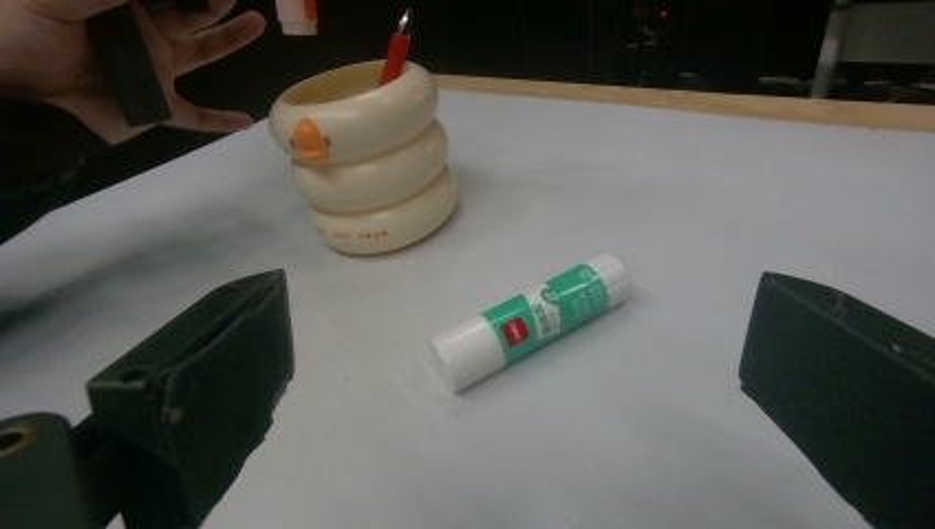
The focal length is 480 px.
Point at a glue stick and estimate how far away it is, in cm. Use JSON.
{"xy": [510, 329], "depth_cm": 20.6}
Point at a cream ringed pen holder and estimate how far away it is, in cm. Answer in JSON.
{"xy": [358, 133], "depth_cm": 25.6}
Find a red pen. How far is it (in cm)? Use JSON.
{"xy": [398, 51], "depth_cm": 29.4}
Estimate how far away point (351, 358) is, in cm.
24.1
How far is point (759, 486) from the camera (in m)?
0.16
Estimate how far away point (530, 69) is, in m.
1.56
